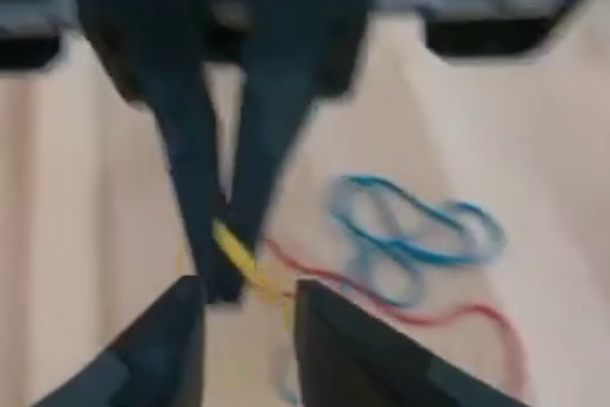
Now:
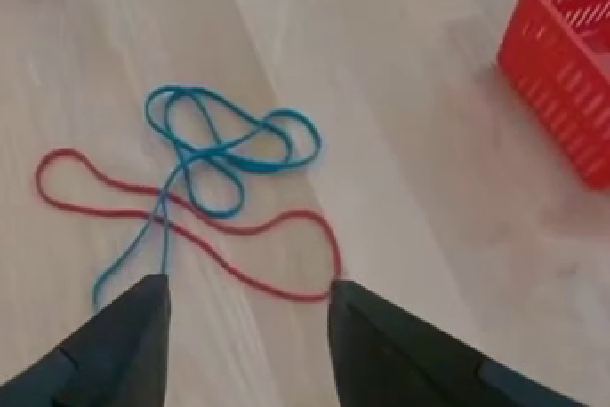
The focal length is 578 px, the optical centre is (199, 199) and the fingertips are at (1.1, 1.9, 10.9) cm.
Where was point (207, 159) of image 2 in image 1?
[386, 249]
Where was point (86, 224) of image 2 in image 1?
[272, 304]
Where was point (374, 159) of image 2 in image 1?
[558, 258]
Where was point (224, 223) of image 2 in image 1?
[401, 312]
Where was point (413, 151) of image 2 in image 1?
[601, 253]
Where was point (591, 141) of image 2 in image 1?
out of view
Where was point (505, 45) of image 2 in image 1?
out of view
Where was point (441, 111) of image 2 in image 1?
out of view
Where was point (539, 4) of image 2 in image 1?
out of view
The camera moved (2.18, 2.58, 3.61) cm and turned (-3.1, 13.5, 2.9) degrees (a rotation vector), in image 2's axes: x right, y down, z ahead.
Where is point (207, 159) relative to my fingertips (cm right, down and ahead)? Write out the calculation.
In image 1: (386, 249)
Lens distortion: small
With the camera's turn undone = (386, 249) rotated by (3.1, -13.5, -2.9) degrees = (245, 210)
Parallax in y = 210 - 159 = 51 px
Pixels from centre = 210 - 199 = 11 px
Depth = (focal length × move down - pixels from centre × move ahead) / parallax = (578 × 2.58 - 11 × 3.61) / 51 = (1491.24 - 39.71) / 51 = 1451.53 / 51 = 28.5 cm
Right of the camera = (x - centre x) × depth / focal length = (207 - 199) × 28.5 / 578 = 0.4 cm
Down from the camera = (y - centre y) × depth / focal length = (159 - 199) × 28.5 / 578 = -2.0 cm
From the fingertips = (right, down, depth) - fingertips = (0.4, -2.0, 28.5) - (1.1, 1.9, 10.9) = (-0.7, -3.9, 17.6) cm
Between the fingers? no
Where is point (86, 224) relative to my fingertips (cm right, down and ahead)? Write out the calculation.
In image 1: (272, 304)
Lens distortion: small
With the camera's turn undone = (272, 304) rotated by (3.1, -13.5, -2.9) degrees = (140, 271)
Parallax in x = 140 - 86 = 54 px
Pixels from centre = 140 - 199 = -59 px
Depth = (focal length × move right - pixels from centre × move ahead) / parallax = (578 × 2.18 - (-59) × 3.61) / 54 = (1260.04 - (-212.99)) / 54 = 1473.03 / 54 = 27.3 cm
Right of the camera = (x - centre x) × depth / focal length = (86 - 199) × 27.3 / 578 = -5.3 cm
Down from the camera = (y - centre y) × depth / focal length = (224 - 199) × 27.3 / 578 = 1.2 cm
From the fingertips = (right, down, depth) - fingertips = (-5.3, 1.2, 27.3) - (1.1, 1.9, 10.9) = (-6.4, -0.7, 16.4) cm
Between the fingers? no
